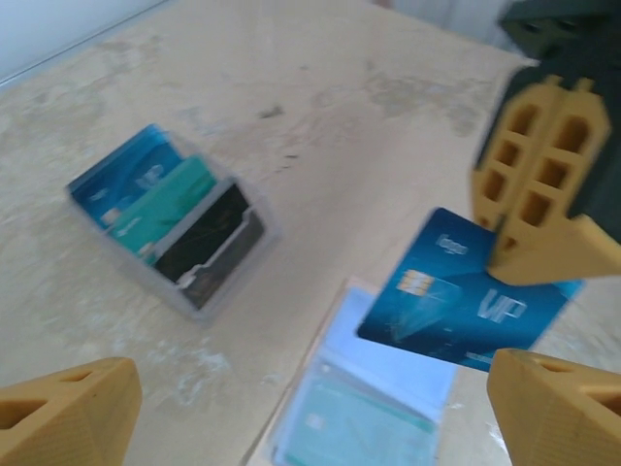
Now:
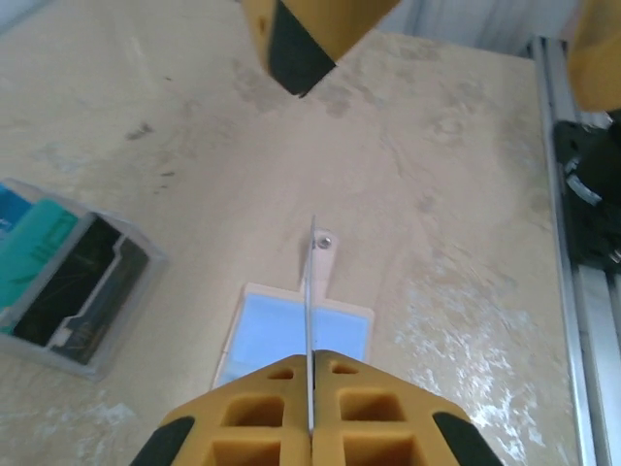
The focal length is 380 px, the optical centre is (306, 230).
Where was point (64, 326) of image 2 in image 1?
[193, 272]
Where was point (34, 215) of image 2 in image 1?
[184, 168]
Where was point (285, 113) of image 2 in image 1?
[410, 122]
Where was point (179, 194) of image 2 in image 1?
[300, 178]
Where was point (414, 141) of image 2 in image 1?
hidden
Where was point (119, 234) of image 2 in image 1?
[250, 202]
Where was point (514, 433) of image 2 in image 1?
out of view
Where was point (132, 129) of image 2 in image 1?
[265, 108]
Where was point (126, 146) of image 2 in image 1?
[258, 122]
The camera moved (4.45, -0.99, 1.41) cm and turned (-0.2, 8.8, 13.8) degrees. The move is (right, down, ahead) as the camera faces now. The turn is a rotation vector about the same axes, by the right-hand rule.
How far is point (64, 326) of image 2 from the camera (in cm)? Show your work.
Match in image 1: (193, 272)
Lens distortion: small
With the camera's turn undone = (193, 272) rotated by (0.2, -8.8, -13.8) degrees = (141, 308)
Shift in x = 141 − 64 = 77 px
Pixels from centre = 141 − 306 = -165 px
Depth = (focal length × move right − pixels from centre × move ahead) / shift = (380 × 4.45 − (-165) × 1.41) / 77 = (1691 − (-232.65)) / 77 = 1923.65 / 77 = 25.0 cm
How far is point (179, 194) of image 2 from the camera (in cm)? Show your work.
Match in image 1: (300, 178)
Lens distortion: small
With the camera's turn undone = (300, 178) rotated by (0.2, -8.8, -13.8) degrees = (229, 186)
Shift in x = 229 − 179 = 50 px
Pixels from centre = 229 − 306 = -77 px
Depth = (focal length × move right − pixels from centre × move ahead) / shift = (380 × 4.45 − (-77) × 1.41) / 50 = (1691 − (-108.57)) / 50 = 1799.57 / 50 = 36.0 cm
